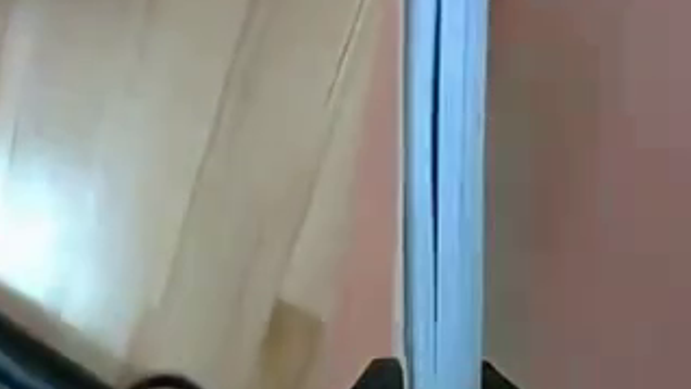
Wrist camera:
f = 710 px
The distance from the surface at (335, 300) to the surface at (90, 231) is 0.11 m.
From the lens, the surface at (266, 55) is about 0.25 m away.
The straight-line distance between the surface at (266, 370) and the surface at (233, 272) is 0.04 m.
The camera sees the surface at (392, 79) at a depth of 0.23 m.
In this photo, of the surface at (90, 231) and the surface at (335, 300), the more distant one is the surface at (90, 231).
